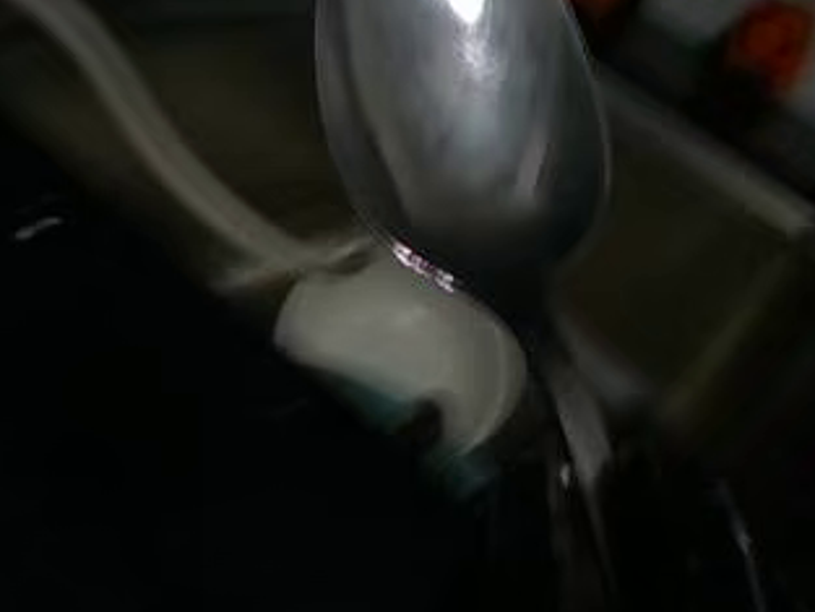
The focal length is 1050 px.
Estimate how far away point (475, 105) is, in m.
0.127
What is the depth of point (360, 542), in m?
0.257
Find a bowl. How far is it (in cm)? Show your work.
Pixel: (402, 345)
Opposite edges: (299, 281), (517, 403)
Size in pixels = √((517 - 299)² + (403 - 281)²) = 250 px
Actual size ≈ 14.6 cm
Depth = focal length × actual size / size in pixels = 1050 × 14.6 / 250 = 61.3 cm
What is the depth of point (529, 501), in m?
0.093
